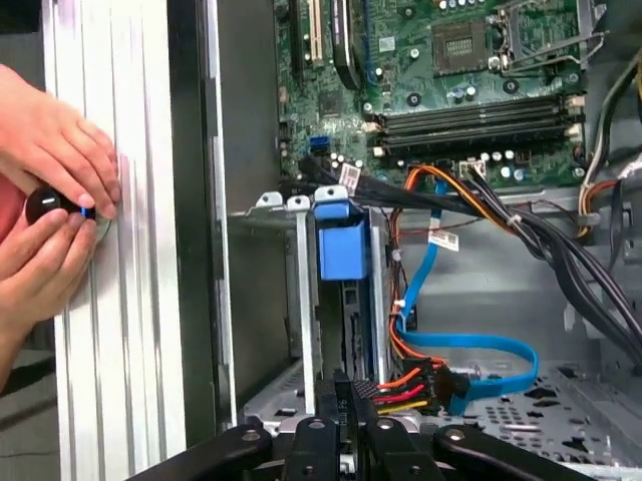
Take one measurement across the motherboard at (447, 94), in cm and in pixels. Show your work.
Real span ≈ 24.6 cm
Opposite edges: (278, 94), (582, 94)
Apparent span = 582 - 278 = 304 px
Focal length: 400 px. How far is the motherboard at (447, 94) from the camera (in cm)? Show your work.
Distance from the camera = focal length · real span / apparent span = 400 · 24.6 / 304 = 32.4 cm
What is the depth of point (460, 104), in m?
0.326
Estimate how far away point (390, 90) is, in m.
0.341
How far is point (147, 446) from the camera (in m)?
0.421
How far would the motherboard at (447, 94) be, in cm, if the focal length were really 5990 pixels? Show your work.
Distance from the camera = focal length · real span / apparent span = 5990 · 24.6 / 304 = 484.7 cm
